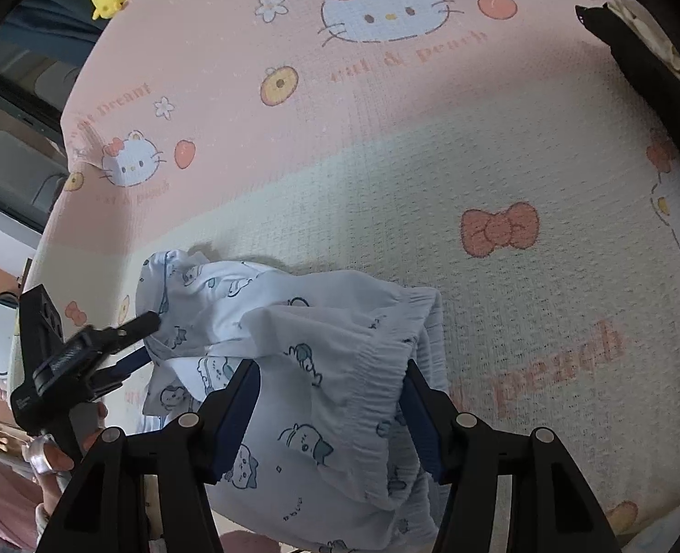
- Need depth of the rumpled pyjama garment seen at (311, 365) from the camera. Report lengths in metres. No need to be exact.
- 0.12 m
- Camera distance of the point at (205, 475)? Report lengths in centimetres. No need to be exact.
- 6 cm
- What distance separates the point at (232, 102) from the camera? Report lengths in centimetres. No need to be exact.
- 34 cm
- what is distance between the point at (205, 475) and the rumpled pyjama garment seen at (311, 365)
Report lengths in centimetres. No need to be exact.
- 7 cm
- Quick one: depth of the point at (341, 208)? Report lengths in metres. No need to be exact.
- 0.21 m
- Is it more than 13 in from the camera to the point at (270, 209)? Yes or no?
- no
